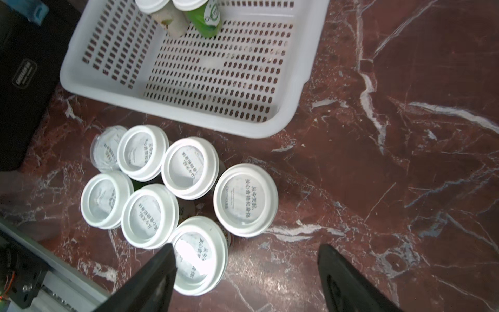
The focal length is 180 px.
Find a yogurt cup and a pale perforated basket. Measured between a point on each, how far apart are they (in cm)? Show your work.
Yogurt cup: pixel (245, 196), depth ~ 19.5 cm
Pale perforated basket: pixel (226, 82), depth ~ 30.3 cm
Gap in the image plane ~ 16.1 cm
Depth gap = 30.3 - 19.5 = 10.8 cm
Distance = sqrt(gap in the image plane**2 + depth gap**2) = sqrt(16.1**2 + 10.8**2) = 19.4 cm
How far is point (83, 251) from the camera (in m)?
0.316
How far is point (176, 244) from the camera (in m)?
0.197
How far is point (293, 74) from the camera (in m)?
0.169
